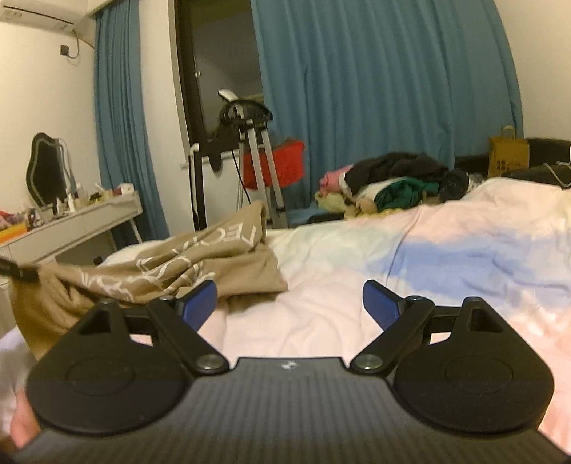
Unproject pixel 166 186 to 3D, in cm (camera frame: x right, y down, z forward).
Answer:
(-86.0, -31.9, 179.6)

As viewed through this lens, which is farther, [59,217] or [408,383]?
[59,217]

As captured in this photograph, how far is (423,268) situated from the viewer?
0.363 m

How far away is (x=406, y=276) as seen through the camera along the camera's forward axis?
14.00 inches

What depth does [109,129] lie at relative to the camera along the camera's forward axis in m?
1.588

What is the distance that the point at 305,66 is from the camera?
1.371 meters

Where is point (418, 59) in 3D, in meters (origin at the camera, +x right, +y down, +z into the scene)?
(0.793, -1.023, 1.230)

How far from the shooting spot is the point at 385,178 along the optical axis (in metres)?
1.121

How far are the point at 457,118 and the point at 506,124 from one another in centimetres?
42.4

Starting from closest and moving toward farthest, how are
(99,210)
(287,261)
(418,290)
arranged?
(418,290) < (287,261) < (99,210)

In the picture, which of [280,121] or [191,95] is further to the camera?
[191,95]

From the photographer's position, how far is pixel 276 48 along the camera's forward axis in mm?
1326

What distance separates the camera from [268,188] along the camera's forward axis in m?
1.309

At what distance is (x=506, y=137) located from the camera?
1.107 meters

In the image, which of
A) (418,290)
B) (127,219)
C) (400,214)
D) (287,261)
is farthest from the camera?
(127,219)

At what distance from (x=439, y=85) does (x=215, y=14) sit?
5.394 feet

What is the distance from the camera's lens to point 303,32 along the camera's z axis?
128.8cm

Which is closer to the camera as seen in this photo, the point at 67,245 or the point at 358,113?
the point at 67,245

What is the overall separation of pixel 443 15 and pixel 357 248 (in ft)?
5.814

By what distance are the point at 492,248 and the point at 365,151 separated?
1235 millimetres

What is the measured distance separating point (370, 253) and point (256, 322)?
8.99 inches

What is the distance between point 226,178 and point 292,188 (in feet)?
1.565

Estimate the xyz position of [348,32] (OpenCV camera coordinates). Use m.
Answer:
(0.370, -1.178, 1.244)
